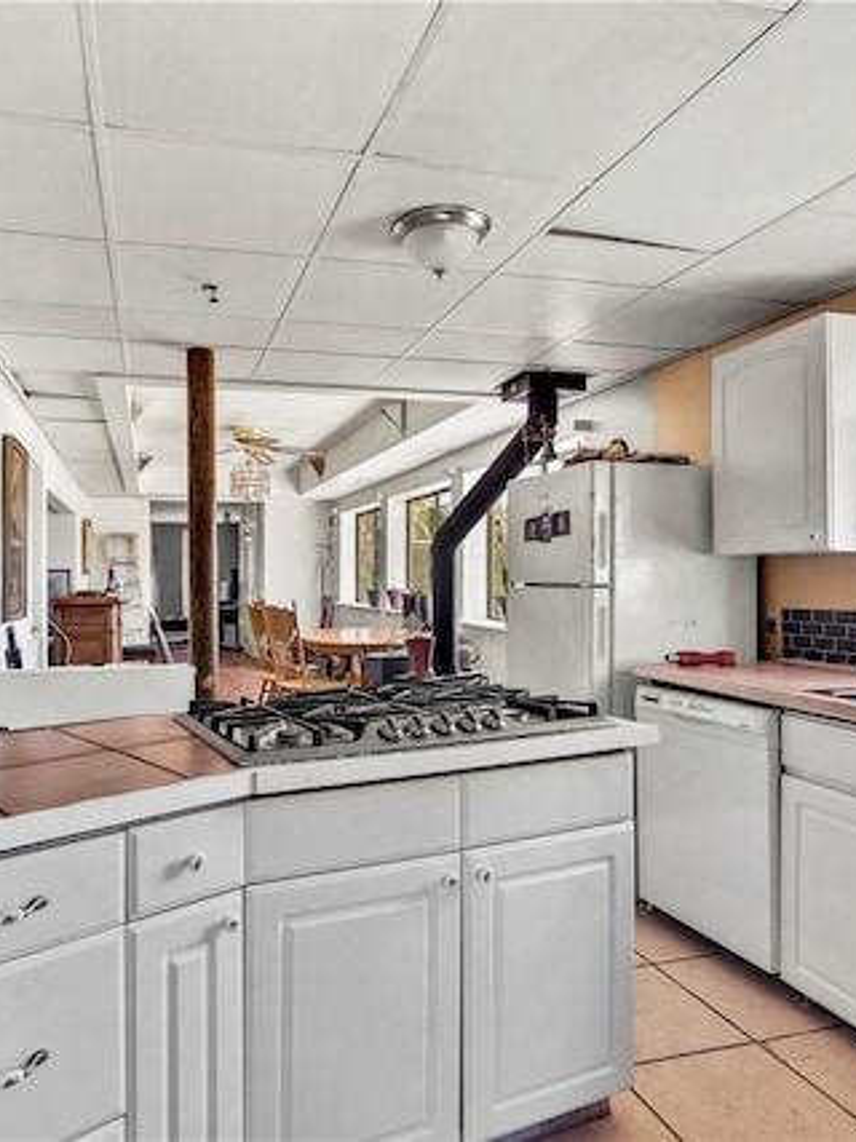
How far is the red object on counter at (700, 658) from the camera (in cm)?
311.5
